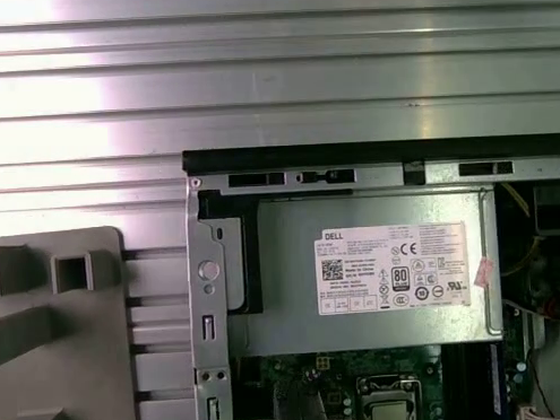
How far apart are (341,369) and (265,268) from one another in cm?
18.1

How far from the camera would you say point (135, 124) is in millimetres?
379

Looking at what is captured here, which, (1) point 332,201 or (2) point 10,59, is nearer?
(1) point 332,201

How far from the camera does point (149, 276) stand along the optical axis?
372 millimetres

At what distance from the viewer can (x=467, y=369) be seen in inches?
14.17

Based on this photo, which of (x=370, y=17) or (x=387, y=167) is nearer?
(x=387, y=167)

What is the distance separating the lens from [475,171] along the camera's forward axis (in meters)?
0.220

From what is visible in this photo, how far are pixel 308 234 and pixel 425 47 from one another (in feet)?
0.838

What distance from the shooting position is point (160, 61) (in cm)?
38.3

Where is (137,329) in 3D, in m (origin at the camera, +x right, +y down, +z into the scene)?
(-0.119, 0.100, 0.369)

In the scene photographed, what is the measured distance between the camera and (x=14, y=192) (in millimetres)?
372

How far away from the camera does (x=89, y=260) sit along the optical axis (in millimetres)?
328

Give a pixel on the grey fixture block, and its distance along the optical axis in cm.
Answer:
(11,341), 30.5 cm

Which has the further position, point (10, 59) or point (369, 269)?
point (10, 59)

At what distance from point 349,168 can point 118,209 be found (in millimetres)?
232

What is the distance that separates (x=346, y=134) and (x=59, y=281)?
0.257m

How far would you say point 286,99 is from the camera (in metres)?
0.386

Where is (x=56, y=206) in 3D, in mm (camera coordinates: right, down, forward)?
(-189, -3, 372)
